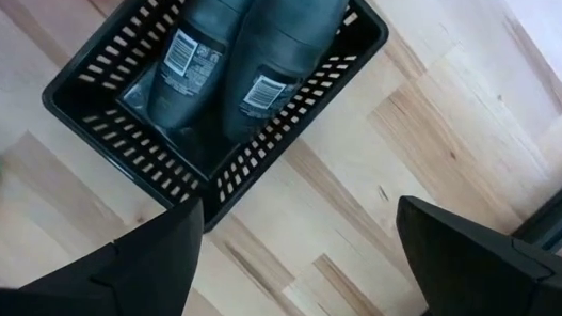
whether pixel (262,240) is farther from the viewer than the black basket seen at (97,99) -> Yes
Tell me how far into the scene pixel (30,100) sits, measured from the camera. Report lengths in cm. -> The distance from the camera to pixel (30,100) is 22.2 cm.
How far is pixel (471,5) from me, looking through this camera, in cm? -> Pixel (471,5) has a depth from the camera of 24.8 cm.
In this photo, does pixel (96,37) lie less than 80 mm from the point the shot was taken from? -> No
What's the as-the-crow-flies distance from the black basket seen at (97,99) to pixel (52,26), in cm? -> Measured point to point, the black basket seen at (97,99) and pixel (52,26) are 6.3 cm apart.
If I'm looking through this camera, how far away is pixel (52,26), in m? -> The camera sees pixel (52,26) at a depth of 0.218 m.
